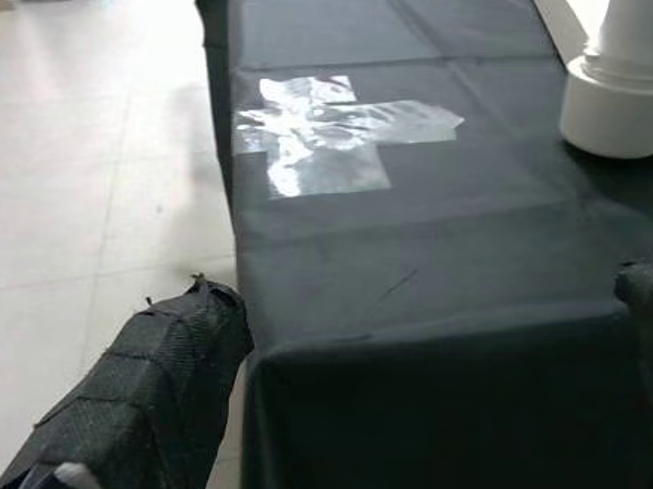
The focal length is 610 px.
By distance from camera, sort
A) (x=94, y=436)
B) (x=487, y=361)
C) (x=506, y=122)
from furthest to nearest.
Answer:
(x=506, y=122) > (x=487, y=361) > (x=94, y=436)

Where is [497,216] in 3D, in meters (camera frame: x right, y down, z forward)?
(0.074, -0.012, 0.255)

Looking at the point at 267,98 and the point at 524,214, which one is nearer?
the point at 524,214

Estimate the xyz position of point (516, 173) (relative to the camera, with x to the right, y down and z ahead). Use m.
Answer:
(0.093, -0.035, 0.287)

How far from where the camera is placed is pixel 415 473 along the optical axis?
207 mm

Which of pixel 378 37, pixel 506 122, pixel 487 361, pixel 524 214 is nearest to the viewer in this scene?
pixel 487 361

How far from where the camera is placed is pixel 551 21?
0.451m

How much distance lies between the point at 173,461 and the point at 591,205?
0.763 ft

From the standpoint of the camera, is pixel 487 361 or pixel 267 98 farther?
pixel 267 98

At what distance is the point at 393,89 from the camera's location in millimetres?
376

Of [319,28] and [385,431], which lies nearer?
[385,431]

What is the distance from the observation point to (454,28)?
18.62 inches

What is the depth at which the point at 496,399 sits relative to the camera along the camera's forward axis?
0.645 ft

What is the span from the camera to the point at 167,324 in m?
0.084

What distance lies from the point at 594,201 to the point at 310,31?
0.290 m

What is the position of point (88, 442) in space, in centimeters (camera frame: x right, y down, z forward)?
(-2.4, 2.0, 6.5)

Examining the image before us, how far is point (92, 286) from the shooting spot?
4.311ft

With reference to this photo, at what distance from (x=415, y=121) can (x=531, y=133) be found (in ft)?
0.211

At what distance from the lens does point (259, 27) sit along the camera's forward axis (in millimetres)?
490

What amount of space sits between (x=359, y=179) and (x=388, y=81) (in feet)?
0.423

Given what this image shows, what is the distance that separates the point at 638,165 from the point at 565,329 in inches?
5.40

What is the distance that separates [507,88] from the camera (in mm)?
375

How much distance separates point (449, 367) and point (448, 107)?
20.3 centimetres
